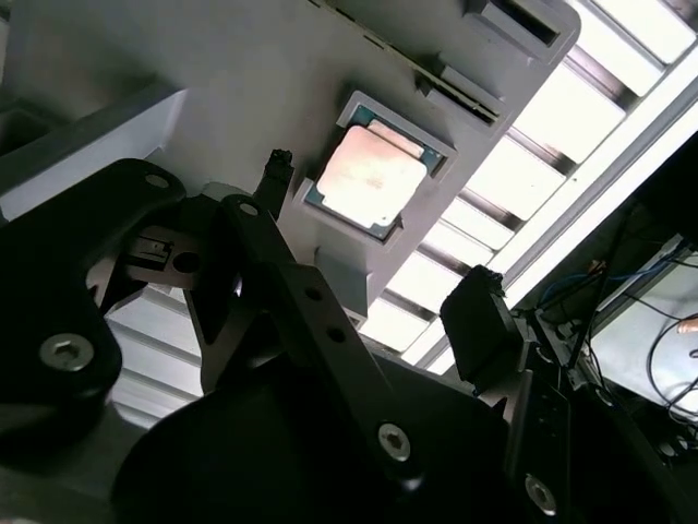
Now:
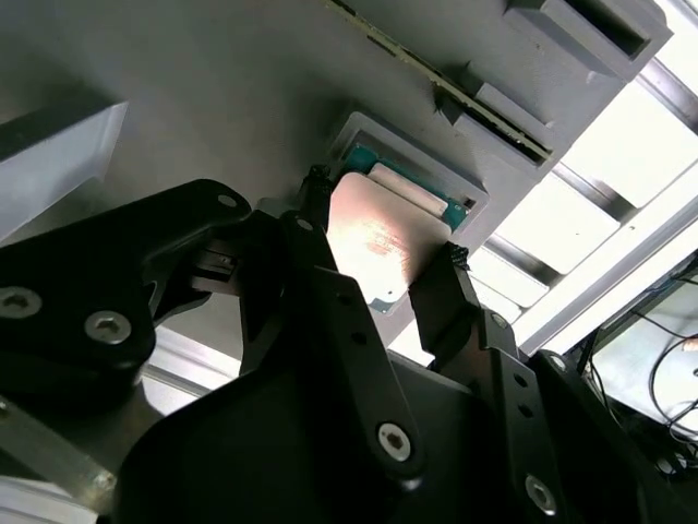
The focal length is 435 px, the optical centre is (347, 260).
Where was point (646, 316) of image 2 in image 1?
[640, 299]
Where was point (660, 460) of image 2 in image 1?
[662, 443]
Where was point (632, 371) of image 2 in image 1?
[629, 354]
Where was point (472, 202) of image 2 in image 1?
[446, 158]
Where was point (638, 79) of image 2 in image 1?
[569, 62]
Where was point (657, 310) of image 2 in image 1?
[651, 293]
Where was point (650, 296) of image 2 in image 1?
[643, 279]
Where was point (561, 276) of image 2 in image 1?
[523, 222]
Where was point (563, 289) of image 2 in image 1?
[526, 233]
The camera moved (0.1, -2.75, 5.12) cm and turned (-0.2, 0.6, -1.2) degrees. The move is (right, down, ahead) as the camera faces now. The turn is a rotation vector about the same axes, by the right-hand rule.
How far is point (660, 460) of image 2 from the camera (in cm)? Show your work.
Same point in image 1: (662, 443)
Lens distortion: small
Without the rotation = (662, 443) rotated by (0.2, -0.6, 1.2) degrees = (651, 446)
Shift in y = 446 - 460 = -14 px
Pixels from centre = 446 - 260 = 186 px
Depth = (focal length * move down - pixels from centre * move ahead) / shift = (435 * (-2.75) - 186 * 5.12) / (-14) = (-1196.25 - 952.32) / (-14) = -2148.57 / (-14) = 153.5 cm
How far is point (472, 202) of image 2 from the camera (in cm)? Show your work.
Same point in image 1: (446, 158)
Lens distortion: small
Without the rotation = (446, 158) rotated by (0.2, -0.6, 1.2) degrees = (443, 159)
Shift in y = 159 - 202 = -43 px
Pixels from centre = 159 - 260 = -101 px
Depth = (focal length * move down - pixels from centre * move ahead) / shift = (435 * (-2.75) - (-101) * 5.12) / (-43) = (-1196.25 - (-517.12)) / (-43) = -679.13 / (-43) = 15.8 cm
